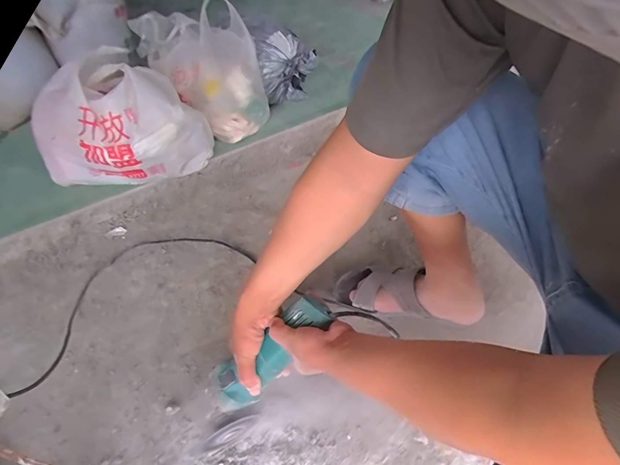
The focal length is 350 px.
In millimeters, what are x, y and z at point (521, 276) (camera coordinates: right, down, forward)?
(421, 88, 692)

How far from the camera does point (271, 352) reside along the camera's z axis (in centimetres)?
49.1

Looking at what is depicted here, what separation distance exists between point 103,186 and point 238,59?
48.4 centimetres

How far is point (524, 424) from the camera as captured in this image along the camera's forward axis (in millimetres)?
199

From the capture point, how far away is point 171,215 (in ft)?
2.897

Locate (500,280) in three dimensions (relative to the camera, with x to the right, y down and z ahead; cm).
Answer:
(38.2, 9.7, 69.9)

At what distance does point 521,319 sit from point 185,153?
31.57 inches

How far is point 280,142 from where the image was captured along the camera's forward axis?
1008 mm

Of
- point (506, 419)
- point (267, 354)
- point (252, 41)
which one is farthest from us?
point (252, 41)

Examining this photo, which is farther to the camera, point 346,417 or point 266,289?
point 346,417

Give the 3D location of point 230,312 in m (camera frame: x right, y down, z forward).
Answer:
(-0.159, 0.160, 0.694)

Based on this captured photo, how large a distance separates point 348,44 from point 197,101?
803mm

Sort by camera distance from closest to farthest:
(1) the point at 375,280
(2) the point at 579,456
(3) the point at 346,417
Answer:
(2) the point at 579,456
(3) the point at 346,417
(1) the point at 375,280

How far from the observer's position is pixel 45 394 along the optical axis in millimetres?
610

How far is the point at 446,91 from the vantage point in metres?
0.265

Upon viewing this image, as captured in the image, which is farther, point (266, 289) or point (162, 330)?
point (162, 330)

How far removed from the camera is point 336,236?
38.2cm

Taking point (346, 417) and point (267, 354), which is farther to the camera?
point (346, 417)

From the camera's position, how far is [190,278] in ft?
2.476

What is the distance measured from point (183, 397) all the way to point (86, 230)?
0.531 metres

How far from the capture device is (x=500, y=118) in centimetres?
36.8

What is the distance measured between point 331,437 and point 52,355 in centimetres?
56.6

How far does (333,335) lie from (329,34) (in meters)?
1.400
